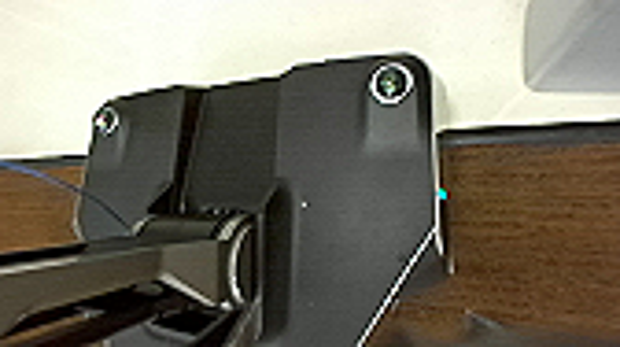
The extra depth of the surface at 167,293 over the surface at 75,289 is 105 mm.
Measured from the camera, the surface at 540,297 is 592 mm away.
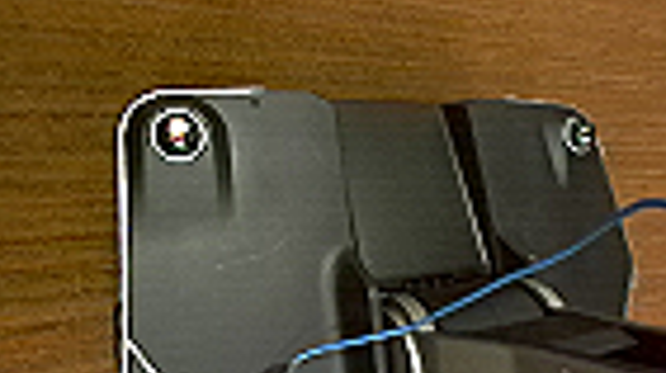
Measured from the camera, the surface at 408,200 is 549 mm away.
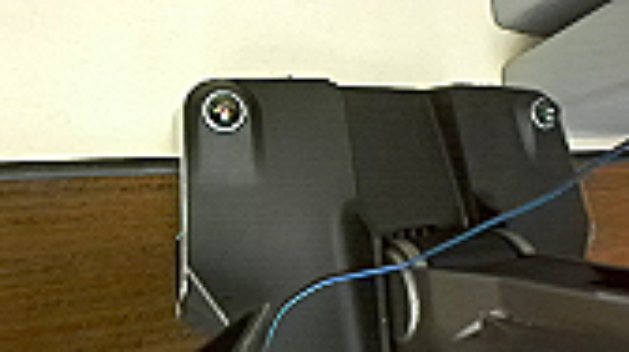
Measured from the camera, the surface at 454,196 is 542 mm away.
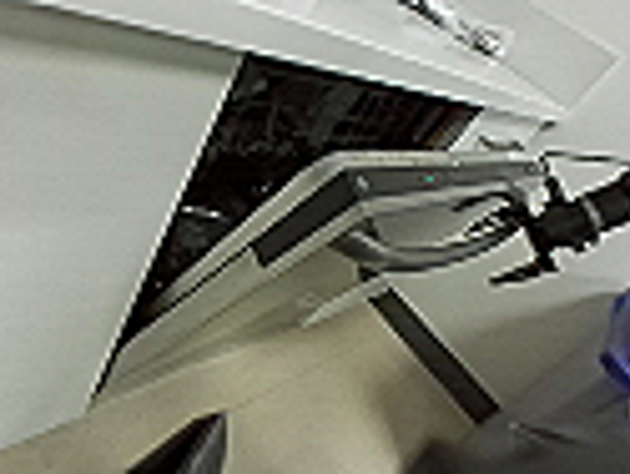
Measured from the camera, the surface at 551,68 is 1247 mm away.
